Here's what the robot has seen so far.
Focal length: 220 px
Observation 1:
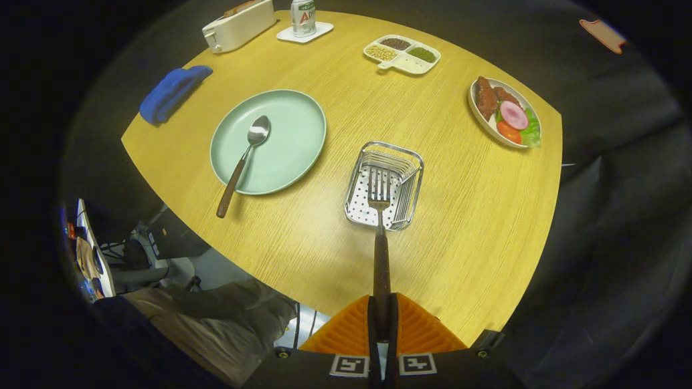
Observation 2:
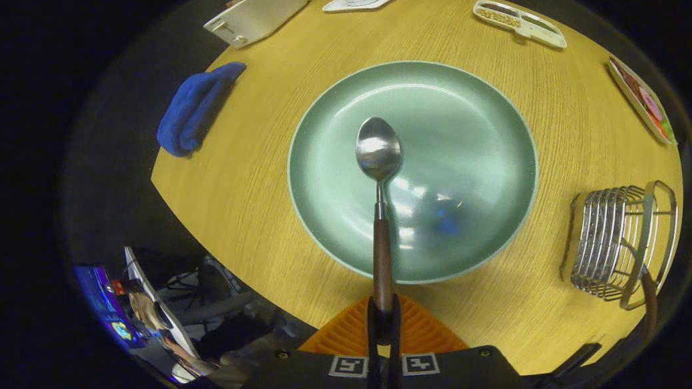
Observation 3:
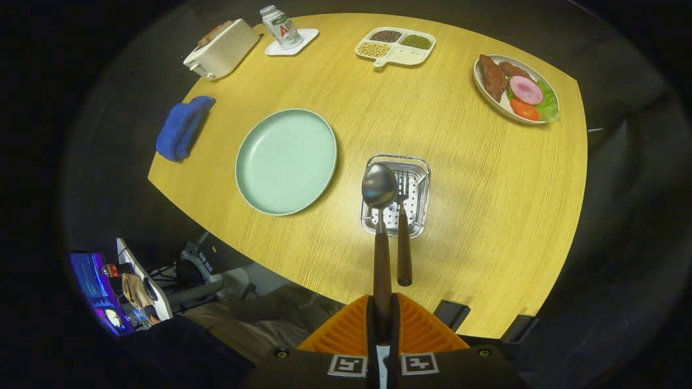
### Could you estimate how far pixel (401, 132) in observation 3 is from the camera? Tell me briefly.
Looks like 356 millimeters.

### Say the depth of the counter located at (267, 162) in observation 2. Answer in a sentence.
I'd estimate 243 millimeters.

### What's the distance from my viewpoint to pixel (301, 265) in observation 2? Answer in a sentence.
That's 213 millimeters.

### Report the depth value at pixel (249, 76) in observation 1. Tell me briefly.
Close to 404 millimeters.

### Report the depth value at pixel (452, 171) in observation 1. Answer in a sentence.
Its depth is about 346 millimeters.

